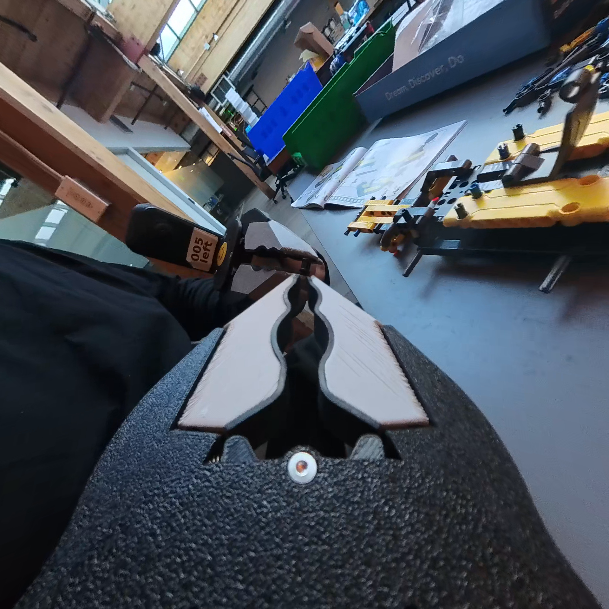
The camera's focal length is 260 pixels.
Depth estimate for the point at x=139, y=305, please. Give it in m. 0.305 m
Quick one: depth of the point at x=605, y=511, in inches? 3.3 in
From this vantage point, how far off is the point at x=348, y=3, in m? 4.864 m
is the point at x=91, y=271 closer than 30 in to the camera yes
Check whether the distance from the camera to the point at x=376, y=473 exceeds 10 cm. no
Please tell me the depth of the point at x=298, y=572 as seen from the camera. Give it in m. 0.039 m
